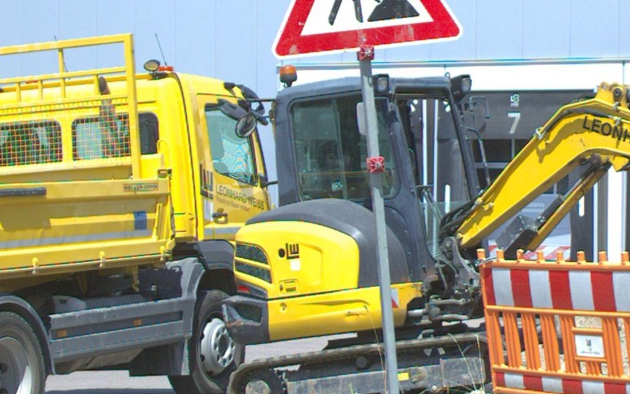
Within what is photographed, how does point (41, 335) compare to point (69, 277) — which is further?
point (69, 277)

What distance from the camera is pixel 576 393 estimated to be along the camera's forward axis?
14.5 m

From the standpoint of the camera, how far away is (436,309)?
1645 centimetres

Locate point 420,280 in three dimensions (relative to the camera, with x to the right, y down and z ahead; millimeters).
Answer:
(753, 587, 16049)

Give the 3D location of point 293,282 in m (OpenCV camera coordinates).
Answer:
(-0.16, 0.62, 16.43)

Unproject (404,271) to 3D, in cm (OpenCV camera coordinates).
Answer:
(64, 53, 1592)

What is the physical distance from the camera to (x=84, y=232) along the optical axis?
658 inches

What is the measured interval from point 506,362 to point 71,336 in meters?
3.27

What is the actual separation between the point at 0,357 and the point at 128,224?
2.08 m

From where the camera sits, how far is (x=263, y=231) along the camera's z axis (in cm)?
1666

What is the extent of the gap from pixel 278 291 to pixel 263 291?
110 millimetres

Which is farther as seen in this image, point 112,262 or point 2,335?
point 112,262

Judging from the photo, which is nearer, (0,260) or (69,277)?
(0,260)

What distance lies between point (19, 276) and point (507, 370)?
3.52m

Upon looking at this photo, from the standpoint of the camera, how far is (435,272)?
16.2 metres

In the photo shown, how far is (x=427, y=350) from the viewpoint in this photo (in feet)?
52.6

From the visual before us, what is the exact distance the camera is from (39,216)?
638 inches

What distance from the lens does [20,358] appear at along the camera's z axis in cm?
1626

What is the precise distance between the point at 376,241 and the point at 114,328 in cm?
227

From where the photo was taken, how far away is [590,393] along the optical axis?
14315 millimetres

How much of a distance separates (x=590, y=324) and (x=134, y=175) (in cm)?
531
